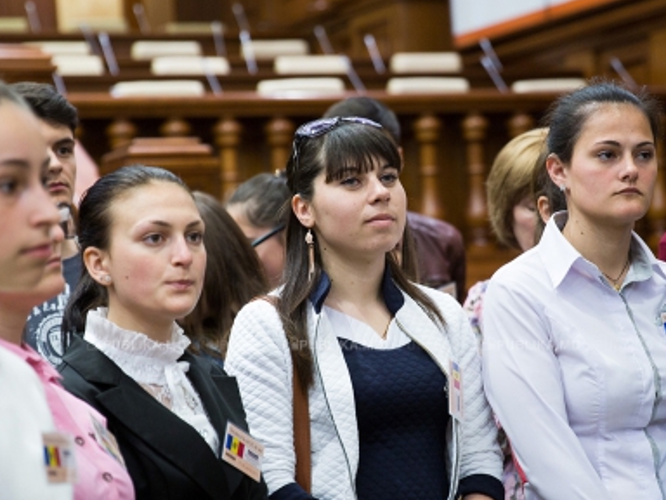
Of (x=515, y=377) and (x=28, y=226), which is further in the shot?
(x=515, y=377)

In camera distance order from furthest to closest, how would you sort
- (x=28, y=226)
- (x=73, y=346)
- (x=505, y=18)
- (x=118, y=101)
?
(x=505, y=18) → (x=118, y=101) → (x=73, y=346) → (x=28, y=226)

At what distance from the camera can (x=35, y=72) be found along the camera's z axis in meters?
5.58

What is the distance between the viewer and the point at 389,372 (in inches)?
107

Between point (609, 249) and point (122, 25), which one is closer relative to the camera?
point (609, 249)

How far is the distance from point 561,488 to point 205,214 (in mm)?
1107

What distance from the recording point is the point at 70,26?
1438 cm

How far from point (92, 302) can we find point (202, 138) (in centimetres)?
418

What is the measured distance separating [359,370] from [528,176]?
1.16m

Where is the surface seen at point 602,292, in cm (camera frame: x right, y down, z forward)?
(55, 9, 283)

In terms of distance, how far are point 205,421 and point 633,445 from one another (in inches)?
34.2

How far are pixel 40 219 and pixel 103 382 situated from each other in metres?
0.82

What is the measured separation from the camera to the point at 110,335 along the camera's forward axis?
2.39 m

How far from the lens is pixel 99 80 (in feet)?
28.2

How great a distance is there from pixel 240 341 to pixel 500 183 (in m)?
1.23

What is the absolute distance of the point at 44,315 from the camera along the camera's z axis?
9.37 ft

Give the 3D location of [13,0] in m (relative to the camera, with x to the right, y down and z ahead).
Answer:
(-3.26, -2.54, 14.45)

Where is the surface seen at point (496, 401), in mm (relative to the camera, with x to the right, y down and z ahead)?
(328, 304, 2783)

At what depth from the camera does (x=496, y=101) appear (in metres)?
7.14

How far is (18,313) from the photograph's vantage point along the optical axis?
6.56 feet

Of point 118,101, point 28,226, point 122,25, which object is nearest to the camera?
point 28,226

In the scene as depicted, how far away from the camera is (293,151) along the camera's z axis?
299 centimetres

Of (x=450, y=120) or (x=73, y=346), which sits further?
(x=450, y=120)
